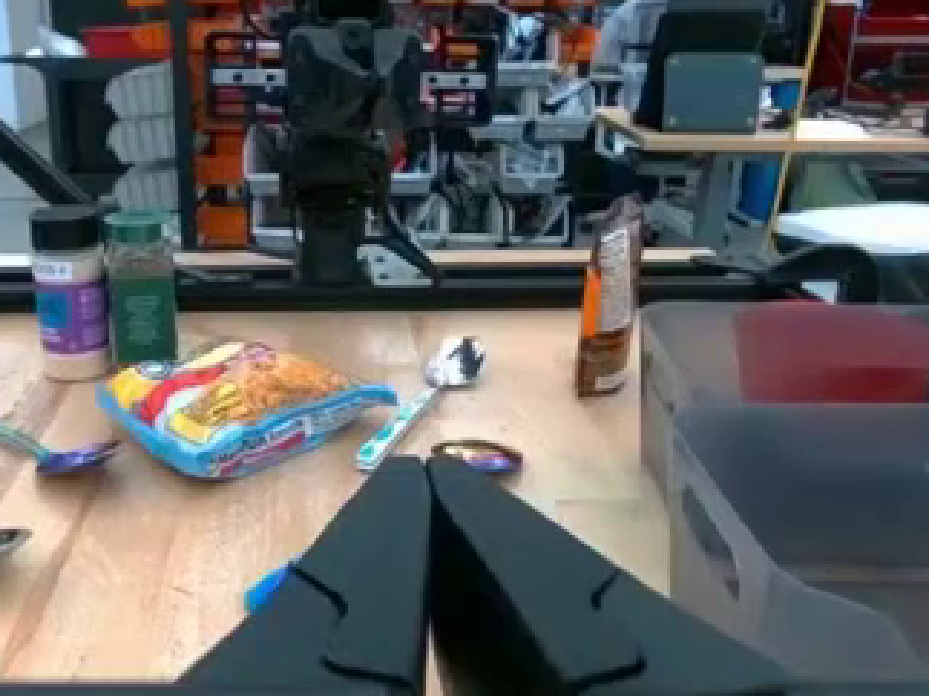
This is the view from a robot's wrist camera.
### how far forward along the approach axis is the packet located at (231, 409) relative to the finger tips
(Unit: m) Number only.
0.352

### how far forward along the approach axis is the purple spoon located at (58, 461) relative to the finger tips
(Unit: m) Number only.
0.340

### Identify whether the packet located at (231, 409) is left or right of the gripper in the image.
left

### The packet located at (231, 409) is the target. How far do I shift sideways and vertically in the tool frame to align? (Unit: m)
left: 0.063, down: 0.156

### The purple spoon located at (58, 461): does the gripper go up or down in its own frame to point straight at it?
down

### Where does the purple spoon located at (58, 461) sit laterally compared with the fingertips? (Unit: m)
left: 0.155

